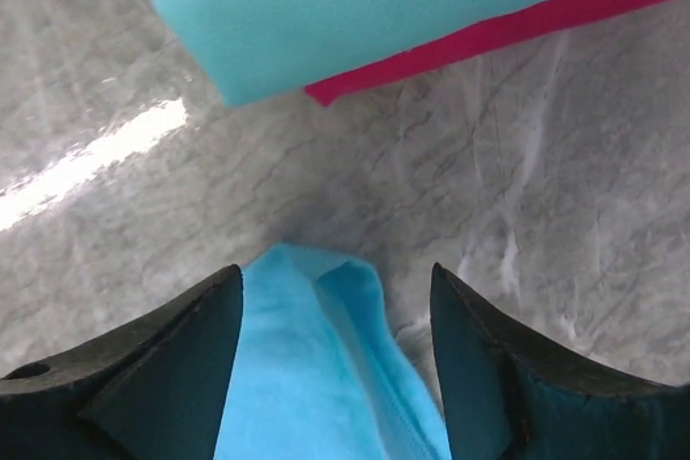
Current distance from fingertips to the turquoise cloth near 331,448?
7.9 centimetres
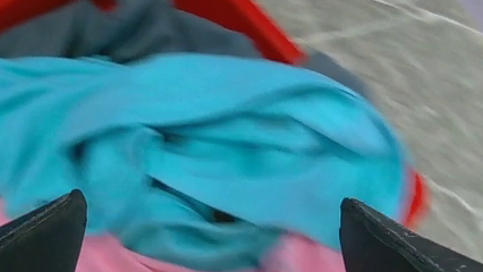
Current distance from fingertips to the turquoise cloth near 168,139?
9.2 centimetres
